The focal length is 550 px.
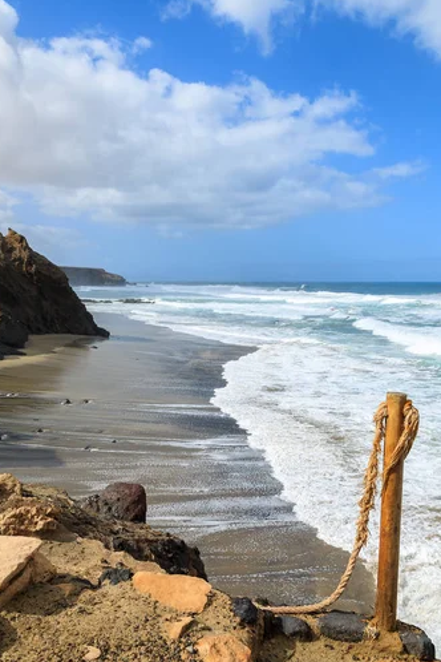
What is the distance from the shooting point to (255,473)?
23.6 ft

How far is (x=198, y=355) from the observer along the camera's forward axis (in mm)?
17856

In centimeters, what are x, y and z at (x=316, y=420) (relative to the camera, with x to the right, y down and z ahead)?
(171, 159, 972)

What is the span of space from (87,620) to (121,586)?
37 cm

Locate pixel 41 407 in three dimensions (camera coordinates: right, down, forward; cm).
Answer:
(-323, 138, 994)

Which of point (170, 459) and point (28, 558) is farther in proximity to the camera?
point (170, 459)

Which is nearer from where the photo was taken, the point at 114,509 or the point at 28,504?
the point at 28,504

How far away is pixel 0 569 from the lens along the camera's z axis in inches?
124

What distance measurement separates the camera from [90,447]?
7.87 metres

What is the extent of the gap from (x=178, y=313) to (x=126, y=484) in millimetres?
33588

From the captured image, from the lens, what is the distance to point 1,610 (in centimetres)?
315

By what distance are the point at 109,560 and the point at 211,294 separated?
6772cm

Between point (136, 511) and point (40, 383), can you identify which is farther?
point (40, 383)

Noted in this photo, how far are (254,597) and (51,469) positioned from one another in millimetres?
3558

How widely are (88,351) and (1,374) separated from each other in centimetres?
512

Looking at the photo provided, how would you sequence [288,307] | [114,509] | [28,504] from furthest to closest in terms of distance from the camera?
[288,307] > [114,509] > [28,504]

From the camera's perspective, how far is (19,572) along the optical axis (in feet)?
10.8

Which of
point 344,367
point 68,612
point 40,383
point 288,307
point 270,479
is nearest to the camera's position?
point 68,612

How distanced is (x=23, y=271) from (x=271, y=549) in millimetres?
18729

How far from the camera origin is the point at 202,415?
10023 millimetres

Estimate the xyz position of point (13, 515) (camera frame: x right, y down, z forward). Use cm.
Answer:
(-152, 136, 407)

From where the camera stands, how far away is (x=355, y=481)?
22.8 feet

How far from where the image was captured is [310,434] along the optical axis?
8.94 meters
